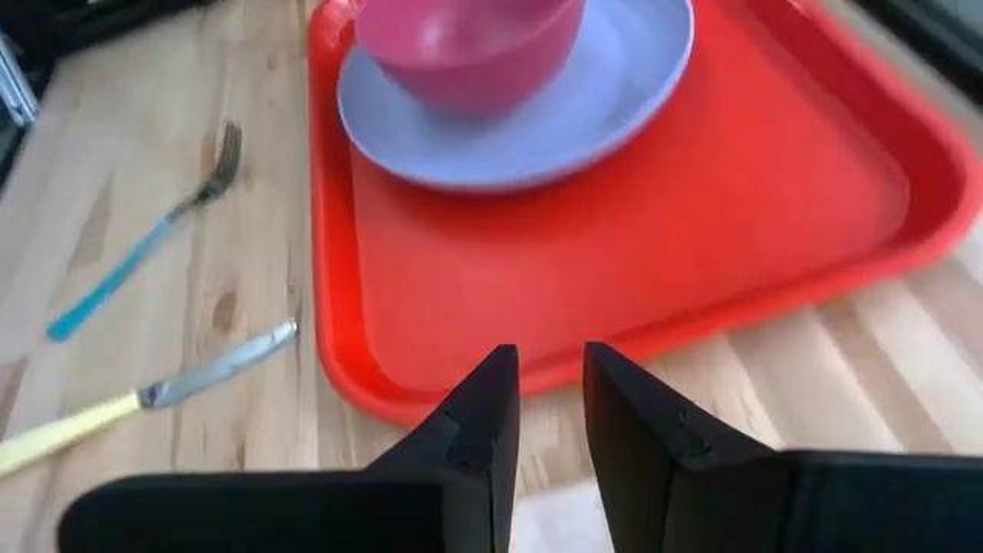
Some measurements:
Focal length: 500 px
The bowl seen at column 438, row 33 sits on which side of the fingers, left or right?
Easy: left.

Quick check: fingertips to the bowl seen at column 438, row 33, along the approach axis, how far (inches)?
12.3 inches ahead.

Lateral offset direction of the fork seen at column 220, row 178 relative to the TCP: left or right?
Pretty sure it's left.

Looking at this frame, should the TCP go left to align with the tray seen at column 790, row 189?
No

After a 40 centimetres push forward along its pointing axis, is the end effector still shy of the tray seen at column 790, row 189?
No

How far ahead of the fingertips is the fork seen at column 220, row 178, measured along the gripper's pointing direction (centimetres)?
Roughly 31.3 centimetres.

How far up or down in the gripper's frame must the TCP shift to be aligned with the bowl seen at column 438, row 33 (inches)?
Move 3.8 inches up.

